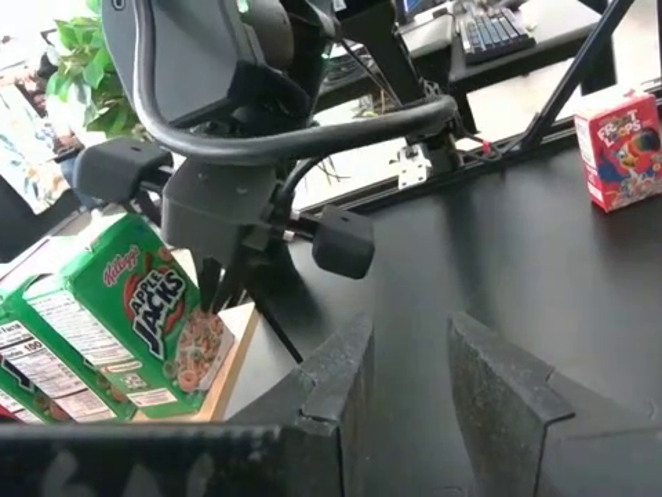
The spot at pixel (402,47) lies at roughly five hundred thirty-five millimetres from the camera.
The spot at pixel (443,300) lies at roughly five hundred ten millimetres from the camera.
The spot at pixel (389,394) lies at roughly four hundred thirty-six millimetres from the camera.
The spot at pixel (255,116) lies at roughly two hundred fifty-four millimetres from the camera.
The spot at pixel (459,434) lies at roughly three hundred sixty-six millimetres from the camera.
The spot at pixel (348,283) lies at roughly six hundred twenty-two millimetres from the camera.
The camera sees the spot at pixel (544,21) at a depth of one thousand seventy-eight millimetres.
